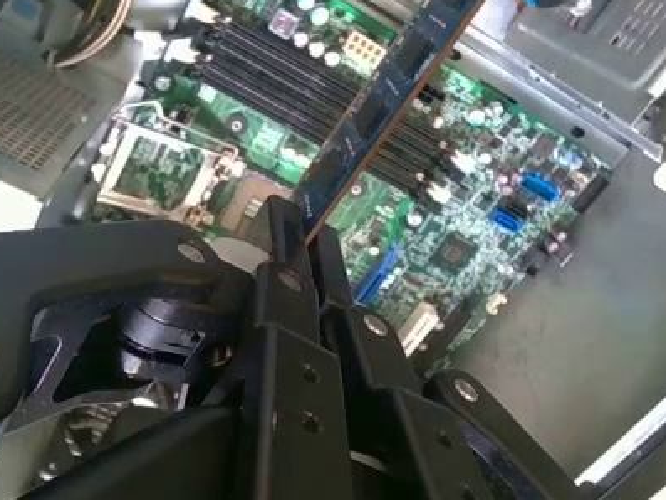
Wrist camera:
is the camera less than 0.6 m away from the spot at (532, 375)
yep
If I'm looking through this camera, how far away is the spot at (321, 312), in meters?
0.133 m
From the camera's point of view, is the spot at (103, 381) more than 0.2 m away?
nope
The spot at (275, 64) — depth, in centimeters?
32.9 cm
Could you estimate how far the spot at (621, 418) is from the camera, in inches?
12.0 in
